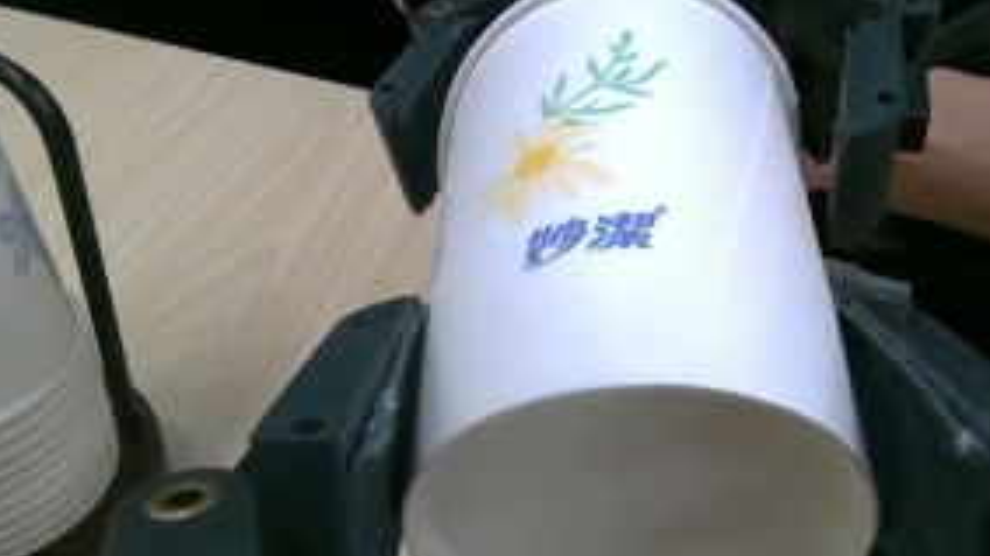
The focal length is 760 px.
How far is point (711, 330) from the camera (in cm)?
7.2
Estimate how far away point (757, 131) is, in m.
0.09
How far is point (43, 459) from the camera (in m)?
0.20
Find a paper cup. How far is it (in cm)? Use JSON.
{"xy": [641, 508], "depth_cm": 8.0}
